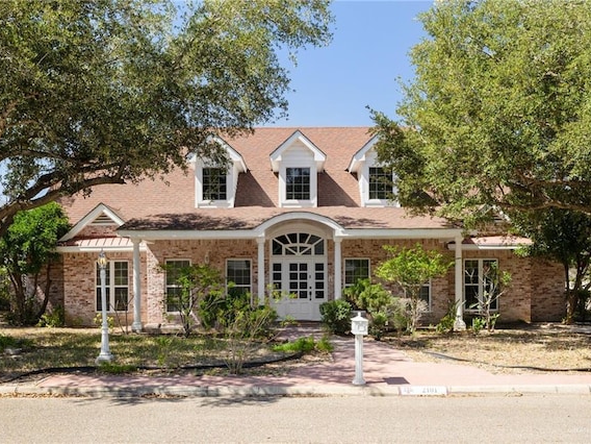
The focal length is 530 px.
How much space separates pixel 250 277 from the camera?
1848cm

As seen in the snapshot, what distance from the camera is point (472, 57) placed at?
43.4 ft

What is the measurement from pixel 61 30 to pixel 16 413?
6.60 m

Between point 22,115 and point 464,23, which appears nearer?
point 22,115

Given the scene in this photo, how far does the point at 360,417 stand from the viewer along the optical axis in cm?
775

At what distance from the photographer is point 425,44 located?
15.3 metres

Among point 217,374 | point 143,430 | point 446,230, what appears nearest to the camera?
point 143,430

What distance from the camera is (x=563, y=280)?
19.3 m

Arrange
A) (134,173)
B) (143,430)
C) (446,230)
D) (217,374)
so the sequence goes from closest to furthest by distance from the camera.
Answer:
1. (143,430)
2. (217,374)
3. (134,173)
4. (446,230)

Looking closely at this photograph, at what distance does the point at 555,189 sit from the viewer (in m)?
13.0

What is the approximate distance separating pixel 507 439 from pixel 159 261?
45.0 ft

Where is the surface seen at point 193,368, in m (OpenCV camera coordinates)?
(-2.05, 2.93, 10.67)

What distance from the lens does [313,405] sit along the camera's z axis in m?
8.43

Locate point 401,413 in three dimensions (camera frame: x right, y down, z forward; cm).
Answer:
(158, 285, 797)

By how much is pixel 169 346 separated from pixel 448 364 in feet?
22.2

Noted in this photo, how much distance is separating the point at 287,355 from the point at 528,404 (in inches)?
209

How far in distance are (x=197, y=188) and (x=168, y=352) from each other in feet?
26.2

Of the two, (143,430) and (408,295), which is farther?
(408,295)

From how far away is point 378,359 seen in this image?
39.5 feet

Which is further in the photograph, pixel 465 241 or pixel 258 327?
pixel 465 241

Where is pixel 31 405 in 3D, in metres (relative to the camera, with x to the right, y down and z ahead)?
(-4.24, 2.95, 8.55)

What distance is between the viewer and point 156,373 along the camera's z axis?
1045cm

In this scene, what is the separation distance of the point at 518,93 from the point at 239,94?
21.3ft
